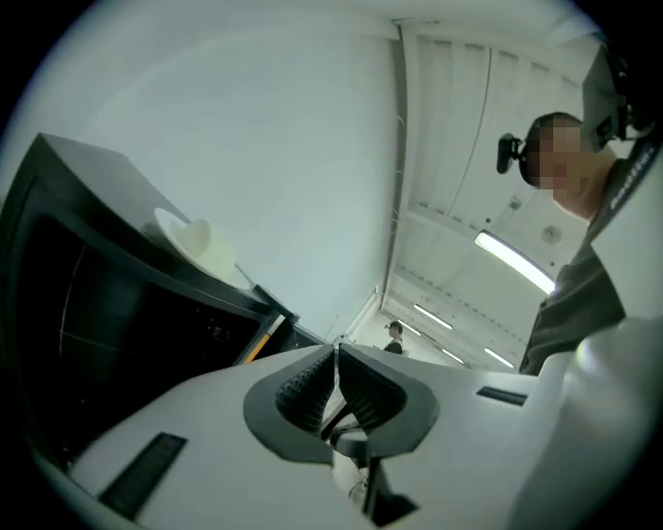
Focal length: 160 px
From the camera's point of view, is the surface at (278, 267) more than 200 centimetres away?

no

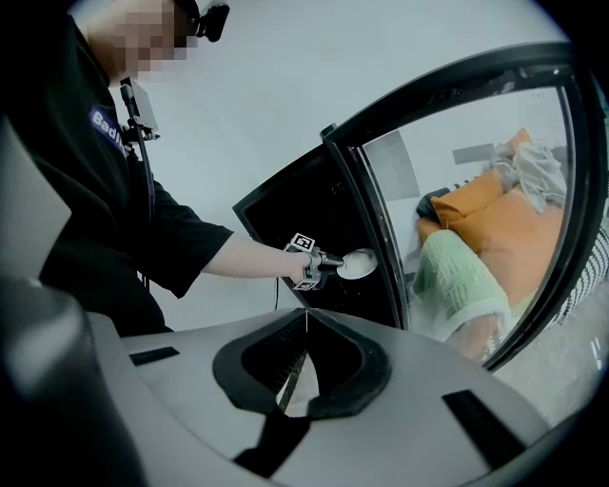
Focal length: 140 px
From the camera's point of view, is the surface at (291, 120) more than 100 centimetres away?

no

